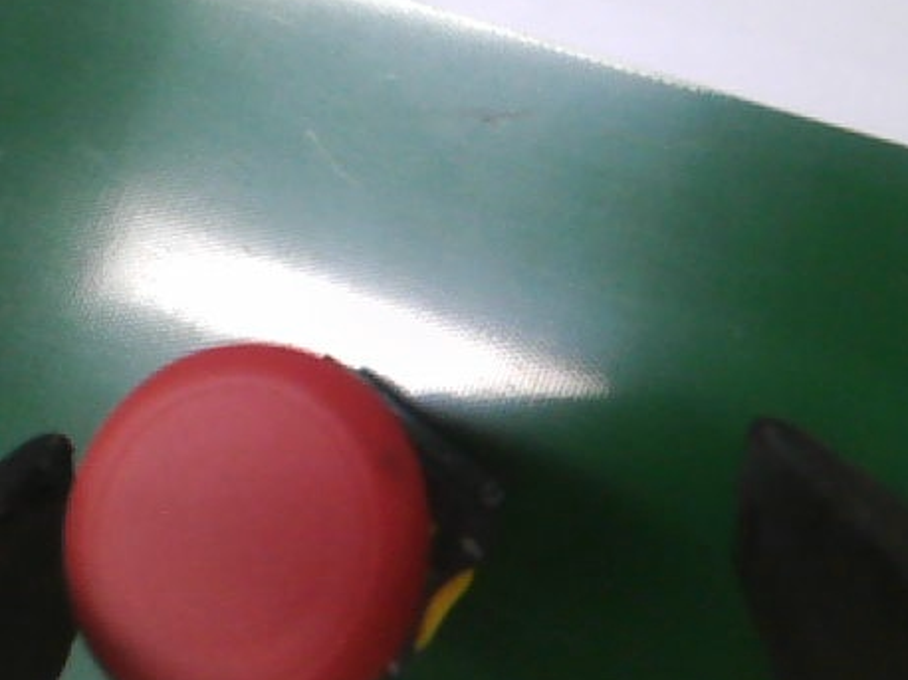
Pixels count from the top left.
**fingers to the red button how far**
33 mm

